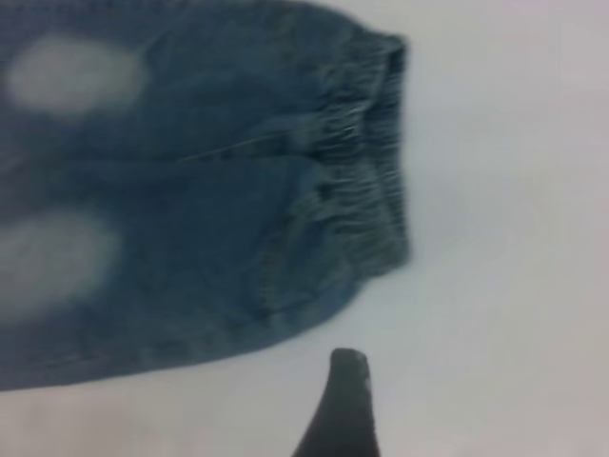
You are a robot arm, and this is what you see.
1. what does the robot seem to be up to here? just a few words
handling or folding clothing
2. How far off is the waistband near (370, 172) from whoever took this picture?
20.0 inches or so.
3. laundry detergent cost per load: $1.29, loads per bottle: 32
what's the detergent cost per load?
it's $1.29 per load.
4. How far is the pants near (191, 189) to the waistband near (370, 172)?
They're about 6.5 inches apart.
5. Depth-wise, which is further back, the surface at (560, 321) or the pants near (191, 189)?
Farther: the pants near (191, 189)
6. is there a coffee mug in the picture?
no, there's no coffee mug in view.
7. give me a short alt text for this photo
blurry blue denim garment on a pale surface
